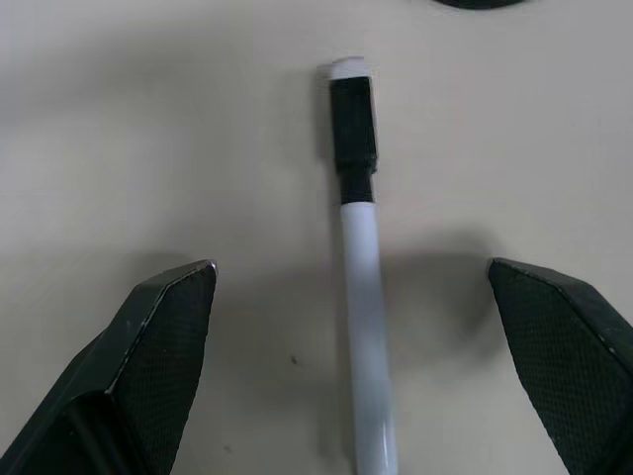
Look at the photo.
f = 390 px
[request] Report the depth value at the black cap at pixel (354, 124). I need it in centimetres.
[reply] About 11 centimetres.
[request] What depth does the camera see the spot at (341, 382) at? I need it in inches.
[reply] About 4 inches from the camera.
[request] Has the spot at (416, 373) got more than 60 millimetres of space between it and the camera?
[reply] Yes
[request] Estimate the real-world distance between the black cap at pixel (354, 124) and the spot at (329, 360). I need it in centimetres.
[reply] Close to 6 centimetres.
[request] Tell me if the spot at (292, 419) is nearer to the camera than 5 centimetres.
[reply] No
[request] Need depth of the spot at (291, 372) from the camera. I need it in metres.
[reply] It's roughly 0.10 metres from the lens.
